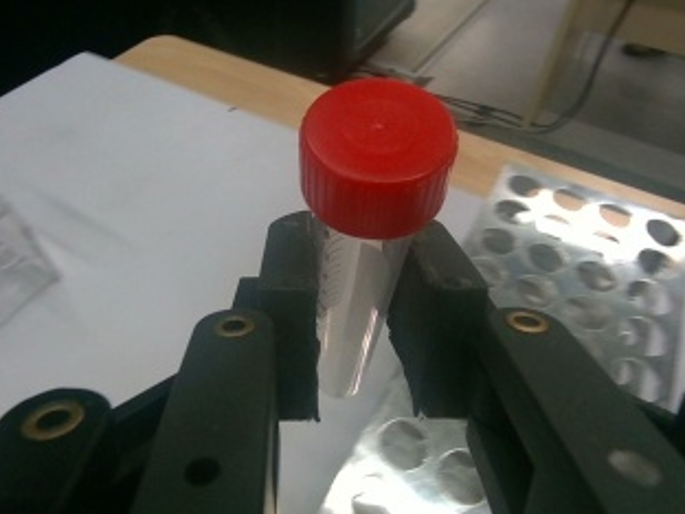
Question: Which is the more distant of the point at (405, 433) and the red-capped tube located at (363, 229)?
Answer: The point at (405, 433).

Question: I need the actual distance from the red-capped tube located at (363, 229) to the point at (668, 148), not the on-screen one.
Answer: 182.5 centimeters.

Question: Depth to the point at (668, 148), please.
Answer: 154.5 centimeters.

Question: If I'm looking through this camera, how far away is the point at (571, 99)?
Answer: 169.3 centimeters.

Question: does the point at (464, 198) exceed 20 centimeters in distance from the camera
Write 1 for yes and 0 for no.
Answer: 1

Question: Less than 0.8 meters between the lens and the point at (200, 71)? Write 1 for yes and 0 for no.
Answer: 1

